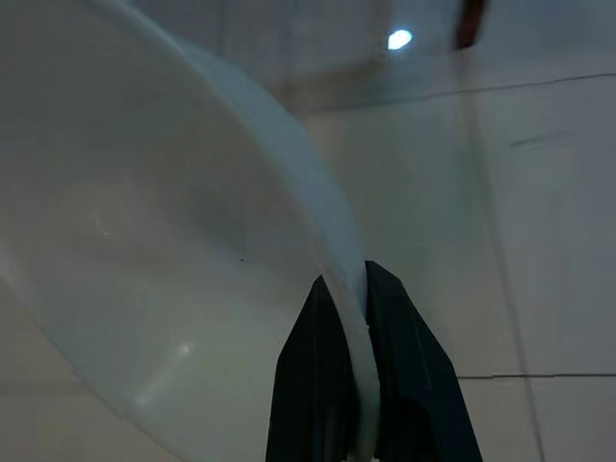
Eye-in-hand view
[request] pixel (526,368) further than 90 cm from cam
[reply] no
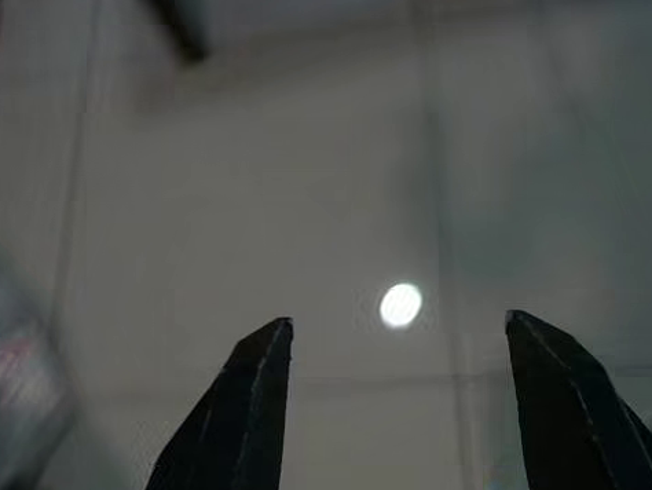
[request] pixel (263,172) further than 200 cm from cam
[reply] no
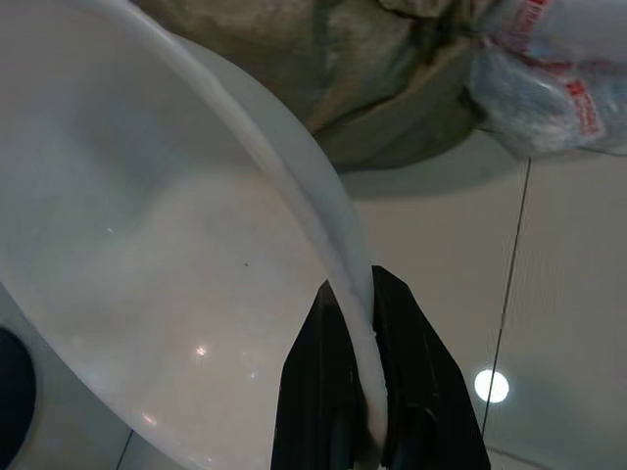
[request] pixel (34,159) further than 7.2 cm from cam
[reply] yes
